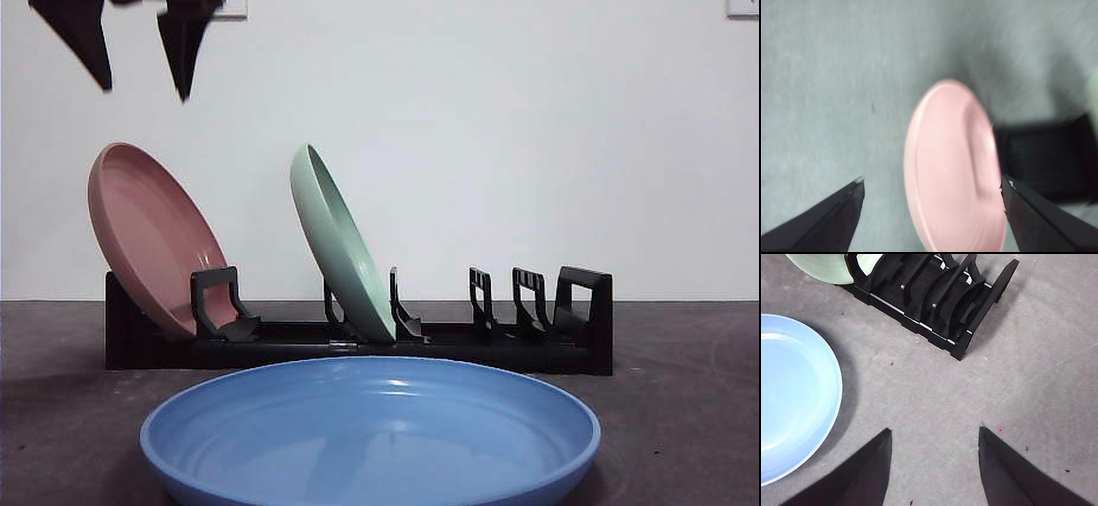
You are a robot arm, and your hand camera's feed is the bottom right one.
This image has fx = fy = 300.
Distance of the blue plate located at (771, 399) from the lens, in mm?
About 357 millimeters

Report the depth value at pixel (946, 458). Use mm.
About 356 millimeters

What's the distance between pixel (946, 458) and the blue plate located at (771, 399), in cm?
About 21.3 centimeters

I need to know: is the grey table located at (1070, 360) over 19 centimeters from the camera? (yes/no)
Yes

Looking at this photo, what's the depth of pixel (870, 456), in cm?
About 9.7 centimeters

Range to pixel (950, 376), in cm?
About 38.8 centimeters

